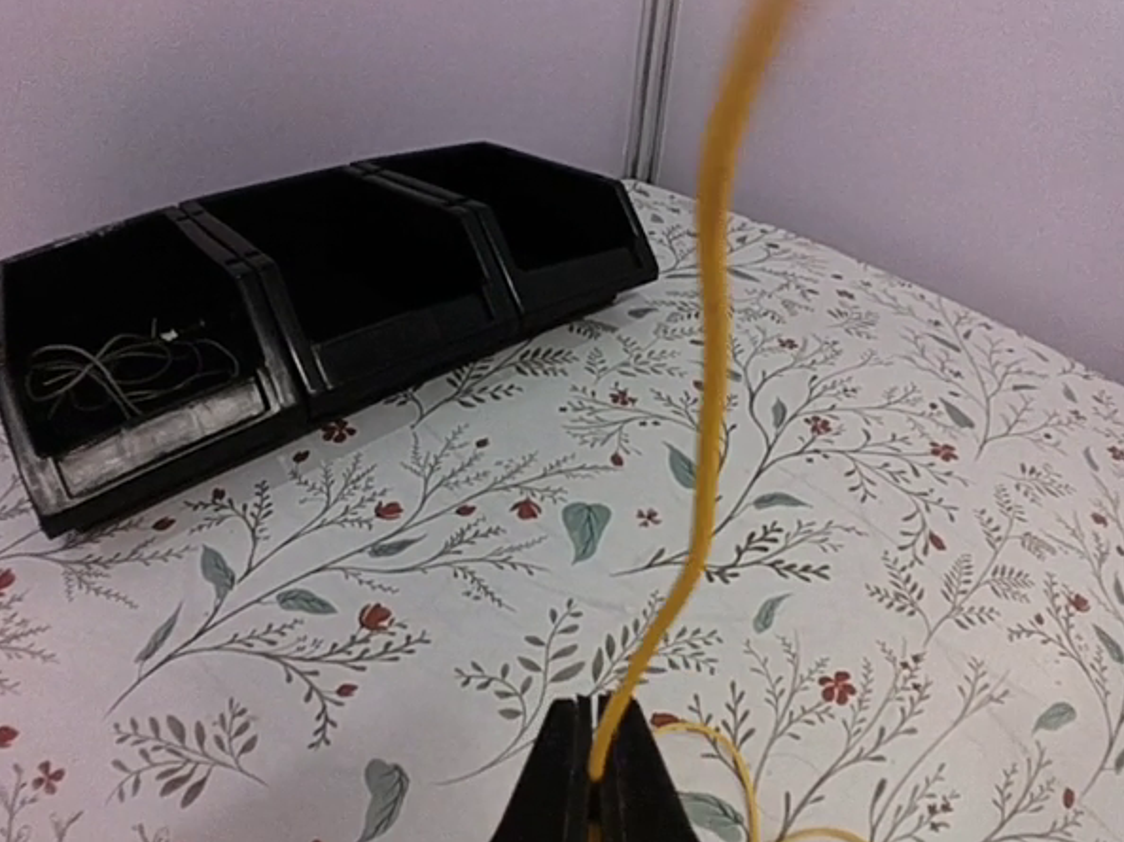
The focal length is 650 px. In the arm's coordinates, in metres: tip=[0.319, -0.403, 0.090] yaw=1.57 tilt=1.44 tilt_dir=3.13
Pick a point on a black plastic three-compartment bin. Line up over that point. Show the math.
Black plastic three-compartment bin: at (171, 343)
Where the gripper would land: below the picture
Offset right in the picture ~ -0.240 m
Offset up in the picture ~ 0.238 m
Picture right, in the arm's axes = (cos(yaw), sin(yaw)) = (cos(1.57), sin(1.57)) = (0.001, 1.000)
Picture up, in the arm's axes = (-sin(yaw), cos(yaw)) = (-1.000, 0.001)
Move = offset right * picture right + offset up * picture up = -0.240 * (0.001, 1.000) + 0.238 * (-1.000, 0.001) = (-0.238, -0.240) m
Goal = tip + move = (0.319, -0.403) + (-0.238, -0.240) = (0.081, -0.643) m
Length of the move = sqrt((-0.238)**2 + (-0.240)**2) = 0.338 m
Lined up already (within 0.02 m)? 0.338 >= 0.02, so no
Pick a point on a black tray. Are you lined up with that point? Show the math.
Black tray: at (381, 273)
Where the gripper would land: below the picture
Offset right in the picture ~ -0.127 m
Offset up in the picture ~ 0.317 m
Picture right, in the arm's axes = (cos(yaw), sin(yaw)) = (cos(1.57), sin(1.57)) = (0.001, 1.000)
Picture up, in the arm's axes = (-sin(yaw), cos(yaw)) = (-1.000, 0.001)
Move = offset right * picture right + offset up * picture up = -0.127 * (0.001, 1.000) + 0.317 * (-1.000, 0.001) = (-0.317, -0.127) m
Goal = tip + move = (0.319, -0.403) + (-0.317, -0.127) = (0.002, -0.530) m
Length of the move = sqrt((-0.317)**2 + (-0.127)**2) = 0.341 m
Lined up (within 0.02 m)? 0.341 >= 0.02, so no
